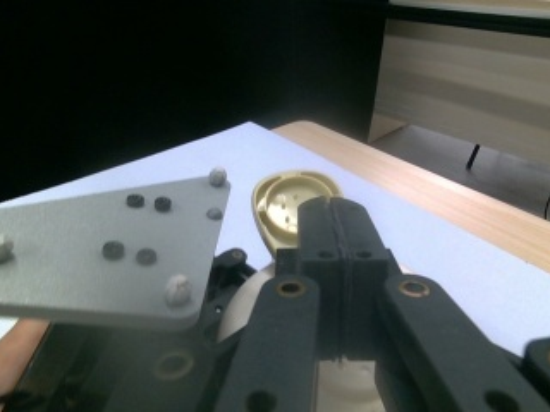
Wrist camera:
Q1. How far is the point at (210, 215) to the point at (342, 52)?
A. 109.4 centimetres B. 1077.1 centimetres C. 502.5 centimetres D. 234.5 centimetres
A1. A. 109.4 centimetres

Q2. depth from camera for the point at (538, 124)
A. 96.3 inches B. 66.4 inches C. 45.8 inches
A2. C. 45.8 inches

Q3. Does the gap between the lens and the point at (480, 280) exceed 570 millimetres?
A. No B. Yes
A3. A. No

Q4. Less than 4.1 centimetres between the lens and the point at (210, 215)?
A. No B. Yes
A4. A. No

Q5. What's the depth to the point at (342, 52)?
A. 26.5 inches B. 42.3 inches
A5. B. 42.3 inches

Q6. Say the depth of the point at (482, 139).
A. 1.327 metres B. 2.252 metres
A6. A. 1.327 metres

